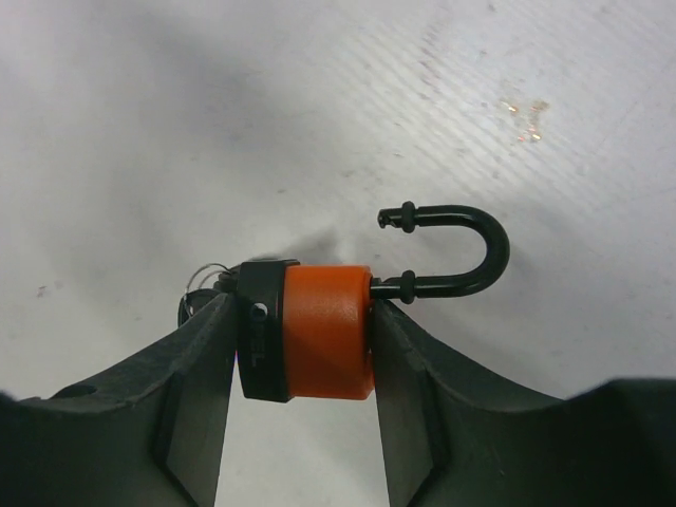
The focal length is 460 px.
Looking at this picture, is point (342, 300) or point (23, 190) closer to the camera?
point (342, 300)

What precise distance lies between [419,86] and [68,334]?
24.4 centimetres

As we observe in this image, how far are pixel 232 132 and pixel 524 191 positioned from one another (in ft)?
0.440

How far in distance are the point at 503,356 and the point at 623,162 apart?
8.5cm

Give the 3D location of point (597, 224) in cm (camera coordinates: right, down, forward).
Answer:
(9.6, -1.1, 17.4)

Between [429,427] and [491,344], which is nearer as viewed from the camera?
[429,427]

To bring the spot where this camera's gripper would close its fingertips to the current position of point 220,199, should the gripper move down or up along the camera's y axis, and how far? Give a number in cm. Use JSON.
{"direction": "up", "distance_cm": 4.5}

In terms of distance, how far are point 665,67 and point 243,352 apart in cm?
17.4

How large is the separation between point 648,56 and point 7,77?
0.332 metres

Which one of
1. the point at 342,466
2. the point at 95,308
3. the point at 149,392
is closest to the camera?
the point at 149,392

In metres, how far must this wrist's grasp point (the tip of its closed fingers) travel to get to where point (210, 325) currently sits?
0.040

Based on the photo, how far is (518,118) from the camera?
0.180 metres

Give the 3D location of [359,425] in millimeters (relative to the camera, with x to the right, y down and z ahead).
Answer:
(10, 79, 211)

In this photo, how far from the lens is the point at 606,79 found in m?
0.170

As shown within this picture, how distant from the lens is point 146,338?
24.9 cm

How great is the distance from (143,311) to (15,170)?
129mm

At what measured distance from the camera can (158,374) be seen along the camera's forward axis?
0.083 meters

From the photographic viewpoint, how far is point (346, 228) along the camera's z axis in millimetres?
206

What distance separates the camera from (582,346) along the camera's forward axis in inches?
7.05

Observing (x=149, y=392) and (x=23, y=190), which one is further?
(x=23, y=190)

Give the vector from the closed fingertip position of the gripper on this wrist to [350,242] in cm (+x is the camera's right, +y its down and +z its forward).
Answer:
(1.7, -2.3, 5.7)

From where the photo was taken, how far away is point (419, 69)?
7.49 inches

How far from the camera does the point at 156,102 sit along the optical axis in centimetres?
23.4

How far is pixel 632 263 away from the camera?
0.563ft

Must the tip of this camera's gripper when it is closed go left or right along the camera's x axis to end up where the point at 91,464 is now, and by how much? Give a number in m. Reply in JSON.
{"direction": "left", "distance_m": 0.017}

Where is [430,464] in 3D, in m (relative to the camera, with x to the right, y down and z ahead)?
(0.015, 0.035, 0.077)

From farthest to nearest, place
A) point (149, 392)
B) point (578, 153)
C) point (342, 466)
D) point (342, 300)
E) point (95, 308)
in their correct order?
point (95, 308) → point (342, 466) → point (578, 153) → point (342, 300) → point (149, 392)
